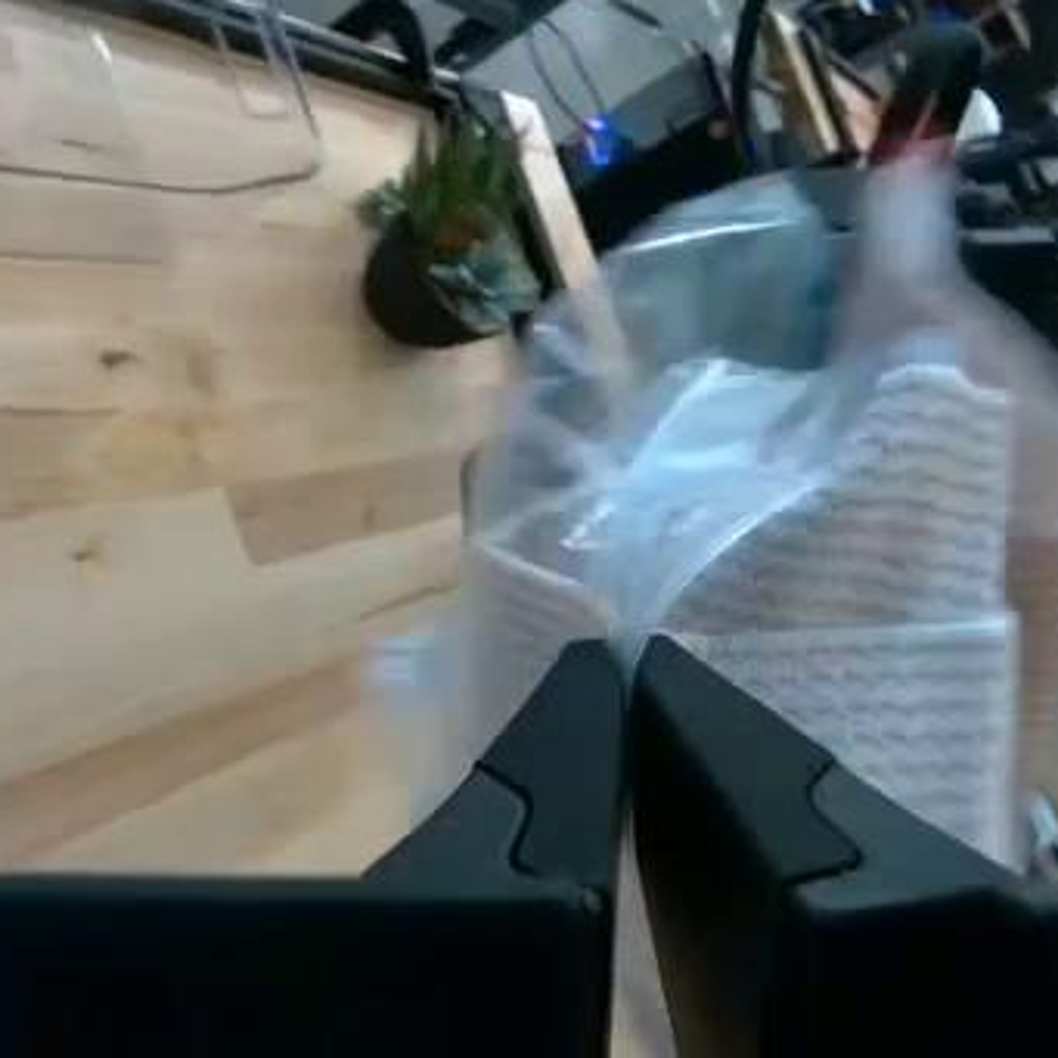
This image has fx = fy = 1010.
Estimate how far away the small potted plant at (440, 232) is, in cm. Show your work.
Real span ≈ 13.0 cm
Edge pixels: (426, 133), (457, 341)
Apparent span = √((457 - 426)² + (341 - 133)²) = 210 px
Distance from the camera = focal length · real span / apparent span = 1010 · 13.0 / 210 = 62.5 cm
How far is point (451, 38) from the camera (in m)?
2.243
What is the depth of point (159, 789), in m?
0.438
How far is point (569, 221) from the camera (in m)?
0.953
